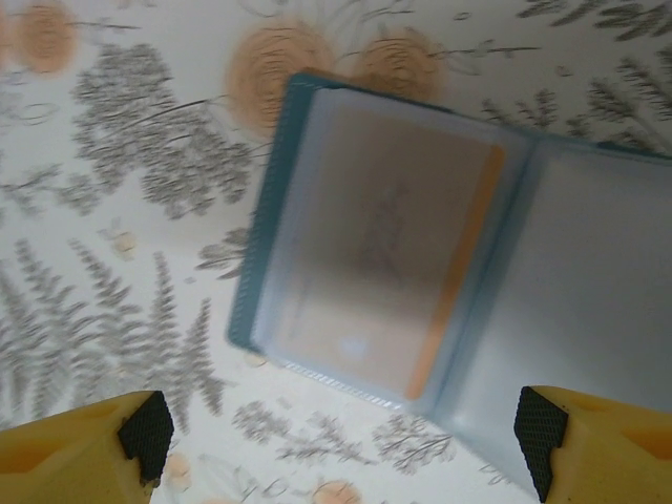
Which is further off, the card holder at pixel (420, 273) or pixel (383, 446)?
Pixel (383, 446) is more distant.
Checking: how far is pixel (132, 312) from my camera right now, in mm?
175 millimeters from the camera.
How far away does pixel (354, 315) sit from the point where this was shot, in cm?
Somewhere near 13.9 centimeters.
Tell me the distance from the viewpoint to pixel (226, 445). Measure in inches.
About 6.7 inches from the camera.
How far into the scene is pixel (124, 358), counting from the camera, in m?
Pixel (124, 358) sits about 0.179 meters away.
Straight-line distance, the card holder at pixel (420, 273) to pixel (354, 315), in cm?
approx 2.6 centimeters
